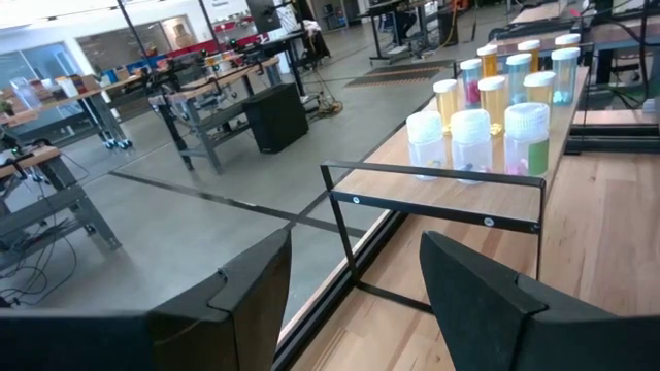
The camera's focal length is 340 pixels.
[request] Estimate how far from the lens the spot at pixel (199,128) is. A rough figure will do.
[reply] 3.1 m
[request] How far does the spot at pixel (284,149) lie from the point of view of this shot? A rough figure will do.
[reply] 3.3 m
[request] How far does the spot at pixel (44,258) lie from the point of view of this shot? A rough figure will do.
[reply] 2.5 m
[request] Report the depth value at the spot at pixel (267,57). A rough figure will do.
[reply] 3.8 m
